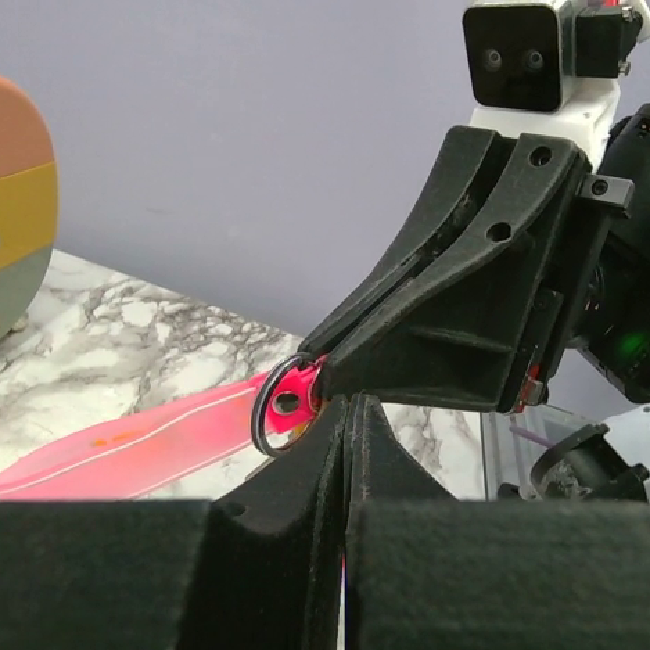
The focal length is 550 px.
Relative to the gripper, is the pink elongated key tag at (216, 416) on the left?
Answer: Yes.
